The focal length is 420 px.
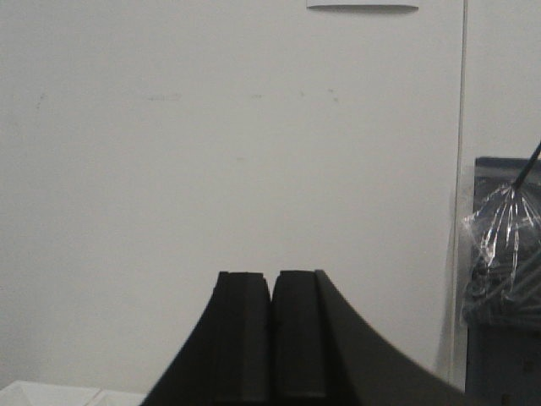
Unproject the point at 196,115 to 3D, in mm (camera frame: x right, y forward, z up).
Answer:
(-142, 787, 144)

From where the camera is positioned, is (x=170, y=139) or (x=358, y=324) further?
(x=170, y=139)

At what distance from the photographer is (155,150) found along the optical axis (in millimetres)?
791

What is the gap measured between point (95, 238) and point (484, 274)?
689 mm

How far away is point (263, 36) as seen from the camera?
782 mm

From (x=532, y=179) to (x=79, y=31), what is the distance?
33.90 inches

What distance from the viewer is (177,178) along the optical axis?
788mm

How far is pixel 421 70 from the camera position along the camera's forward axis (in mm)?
764

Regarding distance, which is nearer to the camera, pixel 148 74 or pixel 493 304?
pixel 493 304

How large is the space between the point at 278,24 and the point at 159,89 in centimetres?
25.6

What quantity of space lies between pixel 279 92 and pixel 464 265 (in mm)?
456

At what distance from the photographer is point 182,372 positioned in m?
0.072

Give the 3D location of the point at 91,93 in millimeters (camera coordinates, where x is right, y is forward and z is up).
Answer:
(-345, 800, 188)

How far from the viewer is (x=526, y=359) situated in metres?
0.706

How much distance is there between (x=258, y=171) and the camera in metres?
0.778

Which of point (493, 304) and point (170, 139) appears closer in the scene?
point (493, 304)

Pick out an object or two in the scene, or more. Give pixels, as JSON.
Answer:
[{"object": "crumpled clear plastic bag", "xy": [507, 224]}]

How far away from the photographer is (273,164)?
777mm
